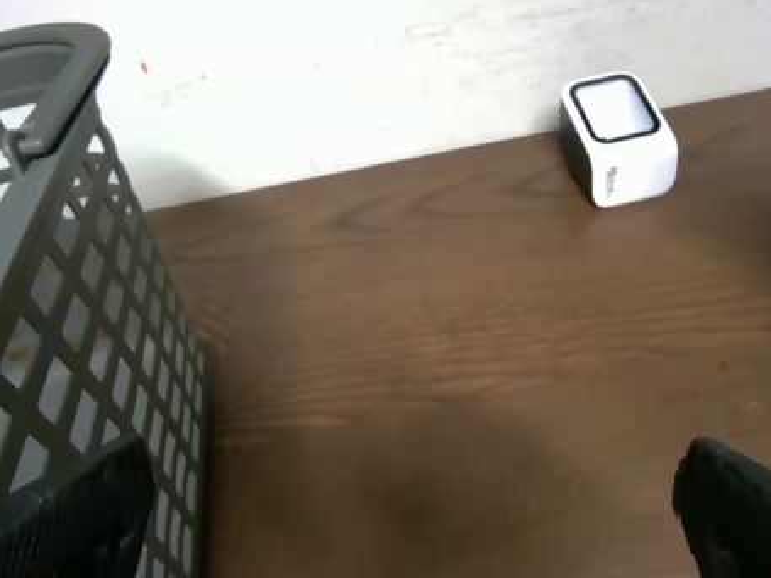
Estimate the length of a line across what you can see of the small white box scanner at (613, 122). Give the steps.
Physical size ≈ 13.8 cm
Edges: (601, 74), (633, 201)
Size in the image = √((633 − 601)² + (201 − 74)²) = 131 px
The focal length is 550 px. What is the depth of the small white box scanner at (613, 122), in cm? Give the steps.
Depth = focal length × physical size ÷ size in the image = 550 × 13.8 ÷ 131 = 57.9 cm
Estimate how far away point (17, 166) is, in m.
0.226
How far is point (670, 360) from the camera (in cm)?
42.3
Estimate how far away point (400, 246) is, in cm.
56.2
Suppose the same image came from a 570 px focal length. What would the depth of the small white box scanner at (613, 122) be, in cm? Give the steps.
Depth = focal length × physical size ÷ size in the image = 570 × 13.8 ÷ 131 = 60.0 cm
